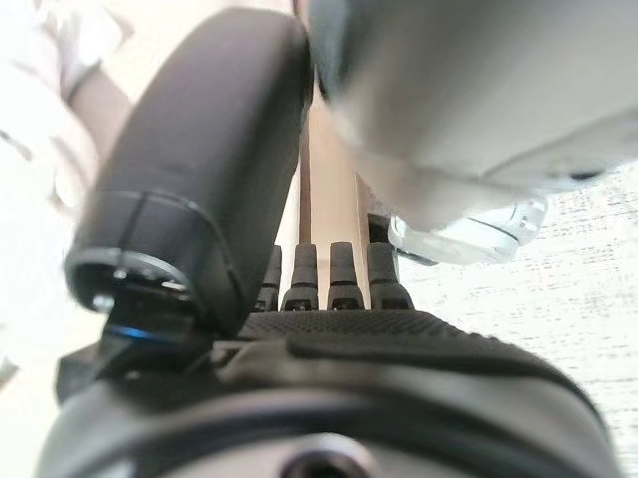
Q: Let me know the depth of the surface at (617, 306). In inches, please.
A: 18.7 in
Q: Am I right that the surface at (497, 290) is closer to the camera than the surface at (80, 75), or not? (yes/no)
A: no
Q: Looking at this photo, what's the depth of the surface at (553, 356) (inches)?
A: 19.7 in
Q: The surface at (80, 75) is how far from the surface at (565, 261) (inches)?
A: 29.0 in
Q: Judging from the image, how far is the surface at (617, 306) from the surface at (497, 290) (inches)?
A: 6.7 in
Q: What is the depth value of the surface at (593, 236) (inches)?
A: 19.4 in
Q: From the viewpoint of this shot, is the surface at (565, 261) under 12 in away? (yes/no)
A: no
